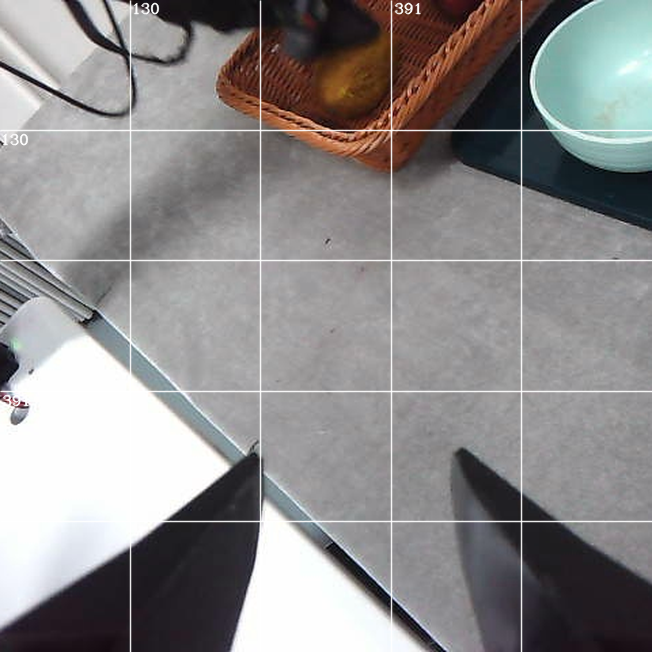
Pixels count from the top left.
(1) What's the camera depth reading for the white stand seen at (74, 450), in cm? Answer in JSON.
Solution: {"estimate_cm": 45.8}
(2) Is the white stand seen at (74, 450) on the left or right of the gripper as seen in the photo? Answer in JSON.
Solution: {"estimate": "left"}
